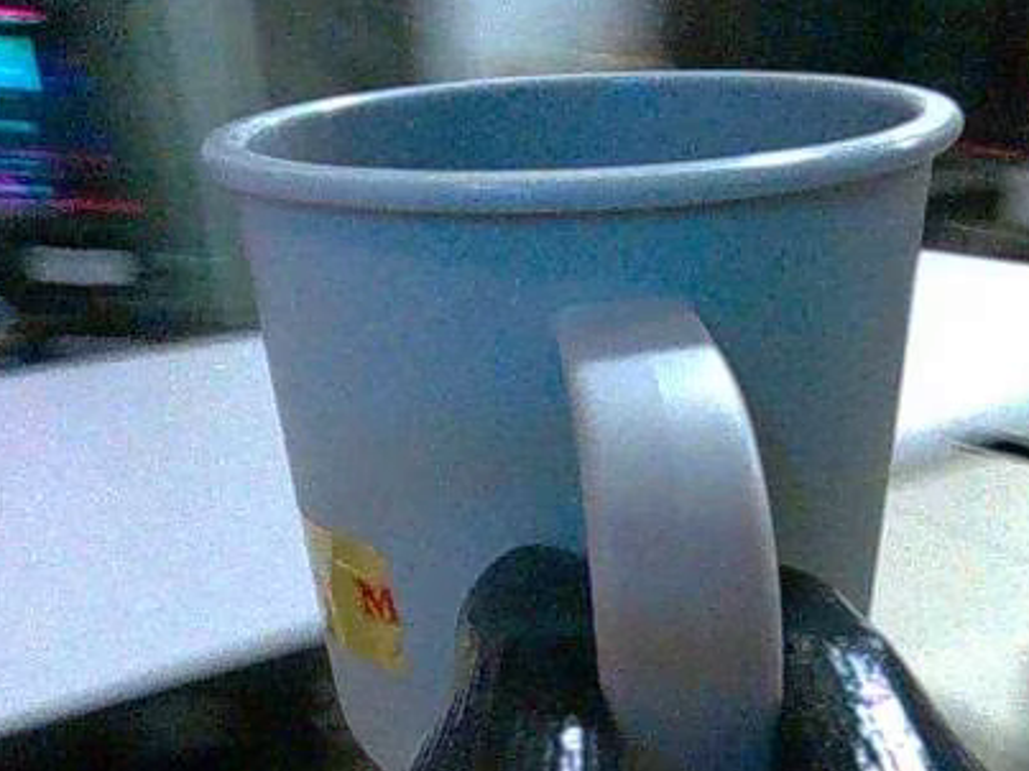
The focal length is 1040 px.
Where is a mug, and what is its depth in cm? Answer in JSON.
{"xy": [585, 315], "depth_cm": 8.2}
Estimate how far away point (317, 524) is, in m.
0.119
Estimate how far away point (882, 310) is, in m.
0.104
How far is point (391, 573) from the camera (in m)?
0.112
